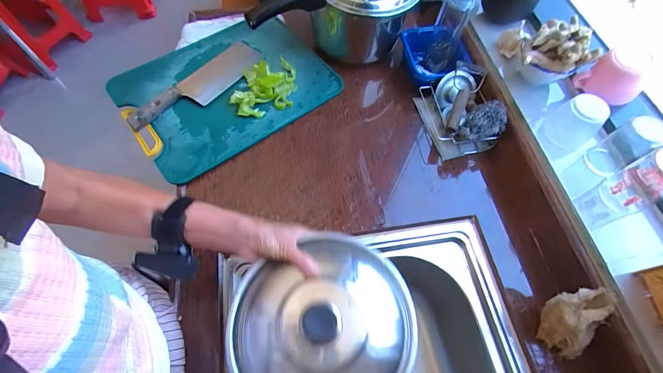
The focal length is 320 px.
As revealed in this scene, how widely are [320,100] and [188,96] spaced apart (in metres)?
0.262

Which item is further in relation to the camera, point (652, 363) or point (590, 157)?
point (590, 157)

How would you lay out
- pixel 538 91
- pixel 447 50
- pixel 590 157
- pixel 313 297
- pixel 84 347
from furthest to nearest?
pixel 447 50 → pixel 538 91 → pixel 590 157 → pixel 313 297 → pixel 84 347

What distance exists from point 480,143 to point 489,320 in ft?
1.022

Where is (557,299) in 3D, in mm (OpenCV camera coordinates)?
(310, 155, 436)

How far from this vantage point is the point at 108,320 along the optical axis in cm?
24.0

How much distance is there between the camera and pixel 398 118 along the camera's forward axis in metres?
0.651

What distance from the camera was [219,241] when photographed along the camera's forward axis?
15.43 inches

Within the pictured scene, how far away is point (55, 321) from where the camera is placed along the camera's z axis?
0.651ft

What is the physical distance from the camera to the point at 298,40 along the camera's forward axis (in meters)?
0.743

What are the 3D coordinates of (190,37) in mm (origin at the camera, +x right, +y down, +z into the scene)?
(-319, -336, 717)

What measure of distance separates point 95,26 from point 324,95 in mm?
2246

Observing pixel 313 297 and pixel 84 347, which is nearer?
pixel 84 347

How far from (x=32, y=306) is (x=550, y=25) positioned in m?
0.704

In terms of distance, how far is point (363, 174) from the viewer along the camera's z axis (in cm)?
58.1

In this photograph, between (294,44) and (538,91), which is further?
(294,44)

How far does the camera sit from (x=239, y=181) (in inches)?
22.22

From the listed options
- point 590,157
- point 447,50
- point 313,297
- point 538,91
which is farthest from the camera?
point 447,50

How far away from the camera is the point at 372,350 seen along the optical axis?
42.1cm

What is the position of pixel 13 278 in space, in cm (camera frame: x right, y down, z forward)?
(-17.8, 5.1, 17.8)

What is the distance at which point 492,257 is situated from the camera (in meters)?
0.526

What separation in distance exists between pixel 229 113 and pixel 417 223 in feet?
1.376

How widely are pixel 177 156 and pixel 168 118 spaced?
9.7 cm
